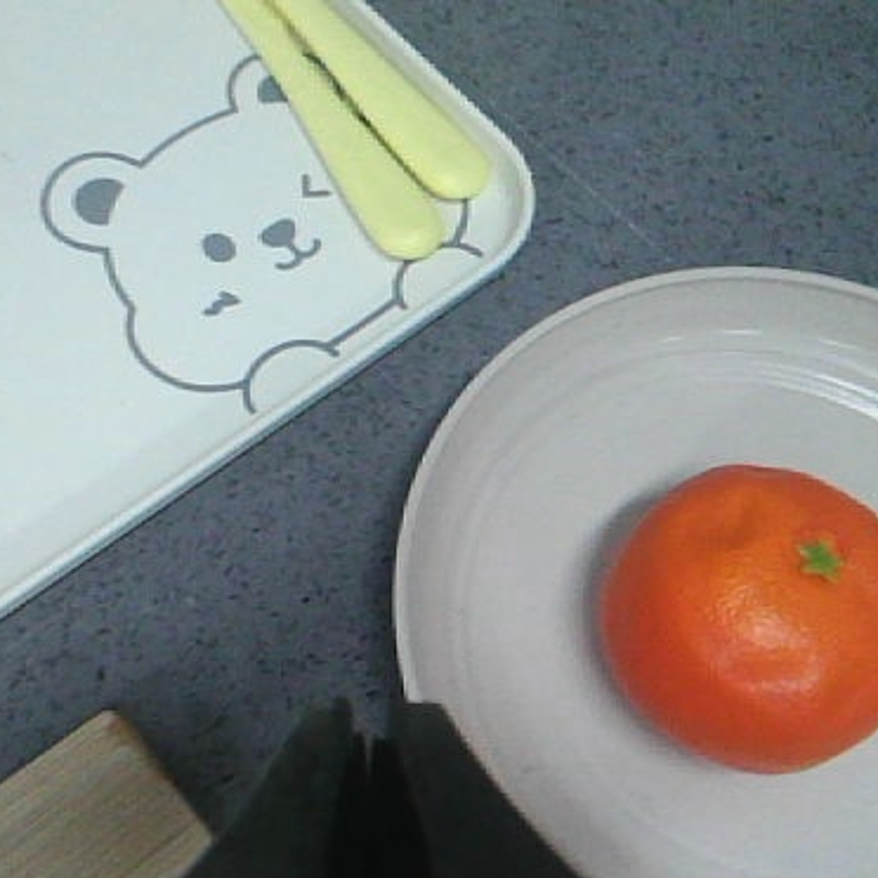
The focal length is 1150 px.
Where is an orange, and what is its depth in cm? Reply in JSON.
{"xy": [761, 614], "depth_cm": 24.6}
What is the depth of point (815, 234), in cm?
35.7
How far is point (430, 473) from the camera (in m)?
0.286
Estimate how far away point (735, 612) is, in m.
0.248
